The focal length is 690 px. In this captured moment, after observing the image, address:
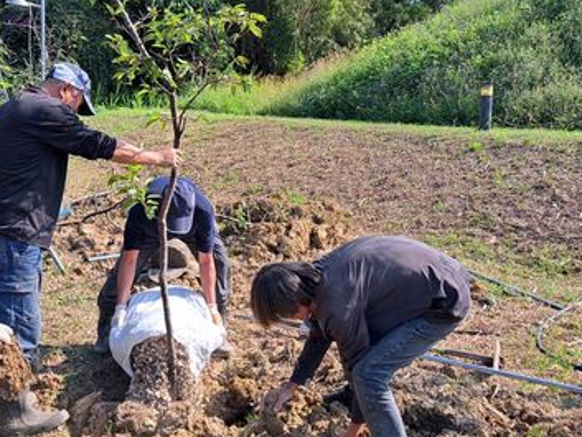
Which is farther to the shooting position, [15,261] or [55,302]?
[55,302]

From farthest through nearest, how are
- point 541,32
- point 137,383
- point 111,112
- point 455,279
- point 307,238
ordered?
1. point 111,112
2. point 541,32
3. point 307,238
4. point 137,383
5. point 455,279

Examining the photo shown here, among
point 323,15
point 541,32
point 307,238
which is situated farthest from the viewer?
point 323,15

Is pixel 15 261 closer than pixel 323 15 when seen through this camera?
Yes

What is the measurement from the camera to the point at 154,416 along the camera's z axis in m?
3.01

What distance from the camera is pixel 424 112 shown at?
12624mm

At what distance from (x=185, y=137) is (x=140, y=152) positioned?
9319 mm

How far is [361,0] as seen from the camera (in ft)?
78.7

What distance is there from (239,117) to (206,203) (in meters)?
10.5

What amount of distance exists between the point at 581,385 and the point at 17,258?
2.94 meters

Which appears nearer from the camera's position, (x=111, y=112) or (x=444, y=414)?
(x=444, y=414)

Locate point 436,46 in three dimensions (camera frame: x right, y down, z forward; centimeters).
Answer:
(293, -348, 1425)

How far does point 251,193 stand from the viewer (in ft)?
26.2

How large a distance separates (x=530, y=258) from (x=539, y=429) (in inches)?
127

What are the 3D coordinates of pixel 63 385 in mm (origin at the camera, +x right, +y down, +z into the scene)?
(-1204, 881, 3571)

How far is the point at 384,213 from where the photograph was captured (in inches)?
281

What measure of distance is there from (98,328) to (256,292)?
2.06 m

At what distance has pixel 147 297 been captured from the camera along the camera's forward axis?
3.74 m

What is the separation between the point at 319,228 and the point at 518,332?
211 cm

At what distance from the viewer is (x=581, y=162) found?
759 cm

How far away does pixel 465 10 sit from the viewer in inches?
632

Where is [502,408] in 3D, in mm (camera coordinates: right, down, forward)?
(975, 880, 3262)

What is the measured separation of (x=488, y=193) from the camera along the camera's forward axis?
724cm
